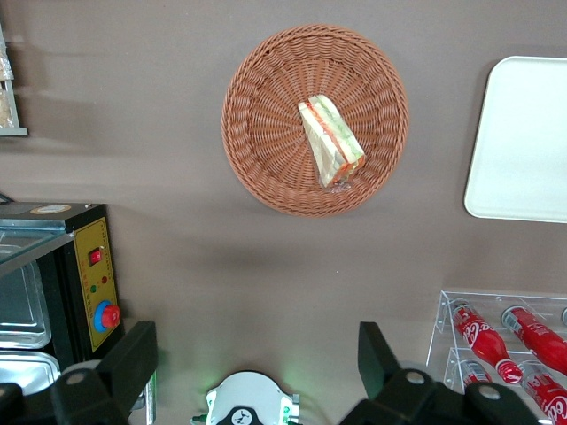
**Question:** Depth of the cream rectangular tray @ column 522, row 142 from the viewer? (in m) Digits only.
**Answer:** 0.578

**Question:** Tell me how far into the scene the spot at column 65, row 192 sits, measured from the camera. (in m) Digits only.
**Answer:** 0.647

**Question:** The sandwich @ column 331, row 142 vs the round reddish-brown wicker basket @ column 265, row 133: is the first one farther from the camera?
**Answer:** No.

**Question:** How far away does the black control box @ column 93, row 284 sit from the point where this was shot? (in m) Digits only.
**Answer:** 0.598

